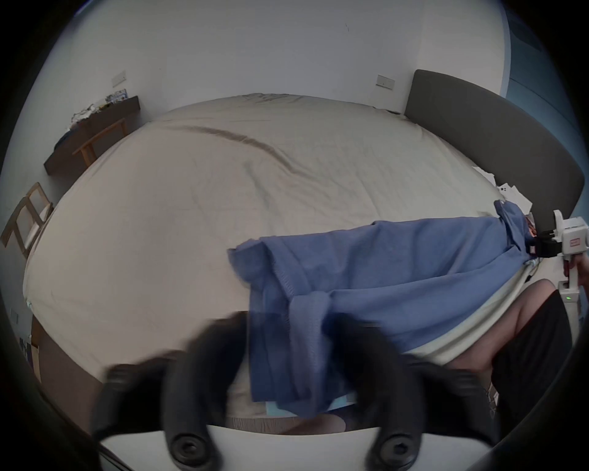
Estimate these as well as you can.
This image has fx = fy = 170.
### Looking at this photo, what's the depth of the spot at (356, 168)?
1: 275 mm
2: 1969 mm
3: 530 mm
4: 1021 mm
1: 275 mm

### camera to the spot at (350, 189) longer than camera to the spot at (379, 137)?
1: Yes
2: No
2: No

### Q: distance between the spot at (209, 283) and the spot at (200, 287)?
9 mm

